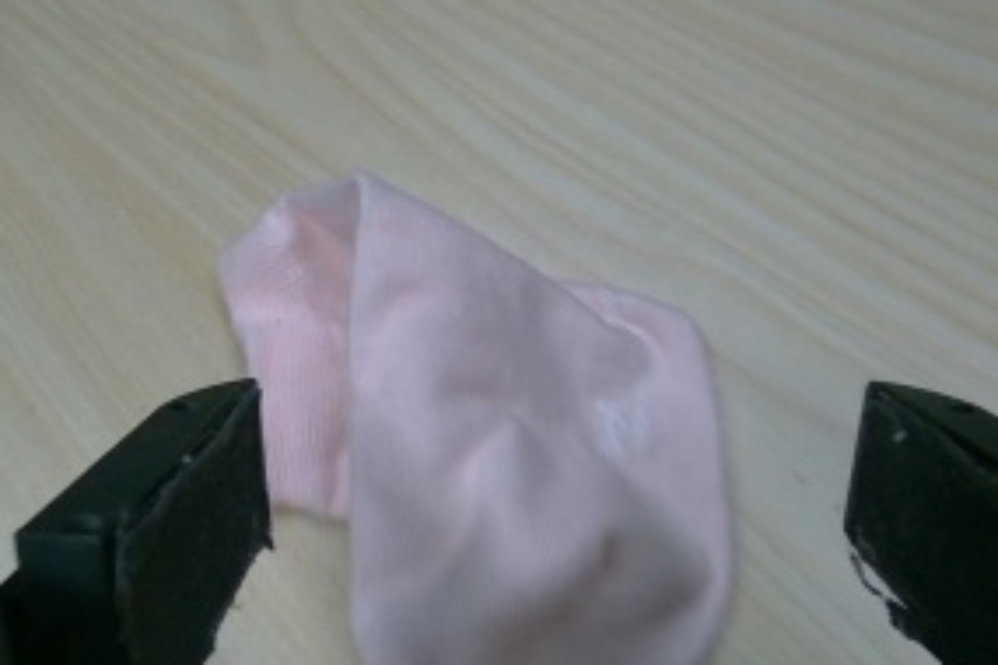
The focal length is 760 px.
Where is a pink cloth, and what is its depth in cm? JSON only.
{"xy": [491, 414], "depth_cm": 12.8}
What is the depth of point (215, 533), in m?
0.08
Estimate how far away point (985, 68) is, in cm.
18.8
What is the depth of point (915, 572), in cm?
8.3
